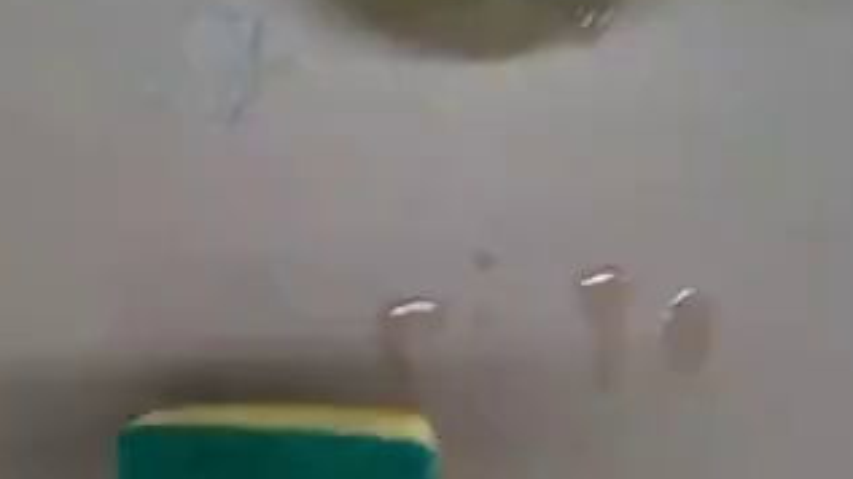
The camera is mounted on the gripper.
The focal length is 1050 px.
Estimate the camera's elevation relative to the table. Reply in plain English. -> The camera is at 24.2 cm.
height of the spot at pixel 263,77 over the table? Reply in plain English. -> Its height is 0.0 cm.
